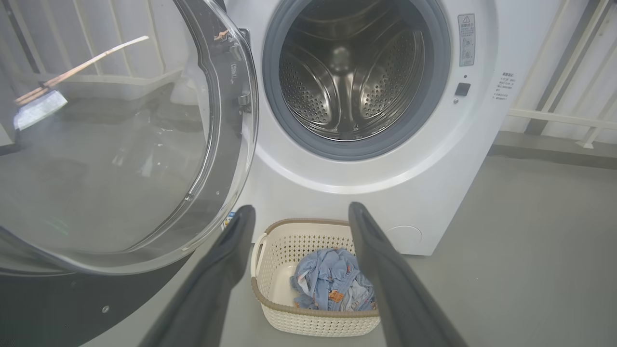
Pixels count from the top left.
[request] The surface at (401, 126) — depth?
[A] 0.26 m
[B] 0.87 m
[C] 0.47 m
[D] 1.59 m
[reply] [C]
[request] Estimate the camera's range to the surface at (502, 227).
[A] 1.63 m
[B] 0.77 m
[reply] [B]
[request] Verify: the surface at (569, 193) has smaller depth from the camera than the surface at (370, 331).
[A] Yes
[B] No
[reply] [B]
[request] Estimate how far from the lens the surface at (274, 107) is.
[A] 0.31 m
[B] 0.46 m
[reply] [B]
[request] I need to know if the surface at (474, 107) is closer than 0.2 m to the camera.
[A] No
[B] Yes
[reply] [A]
